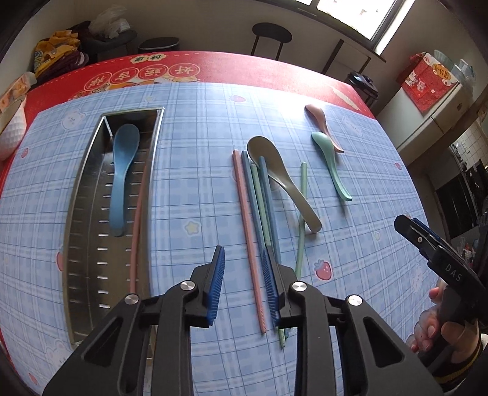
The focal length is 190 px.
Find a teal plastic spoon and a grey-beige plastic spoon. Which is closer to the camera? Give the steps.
Teal plastic spoon: at (324, 142), depth ≈ 28.5 cm
Grey-beige plastic spoon: at (260, 146), depth ≈ 23.9 cm
Comparison: 23.9 < 28.5
Answer: grey-beige plastic spoon
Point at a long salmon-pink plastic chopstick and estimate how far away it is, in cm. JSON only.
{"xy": [236, 157], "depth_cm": 23.8}
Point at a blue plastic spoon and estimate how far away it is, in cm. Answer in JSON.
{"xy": [126, 140], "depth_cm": 20.0}
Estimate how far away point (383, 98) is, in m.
1.282
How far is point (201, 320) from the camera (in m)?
0.063
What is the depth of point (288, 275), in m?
0.087
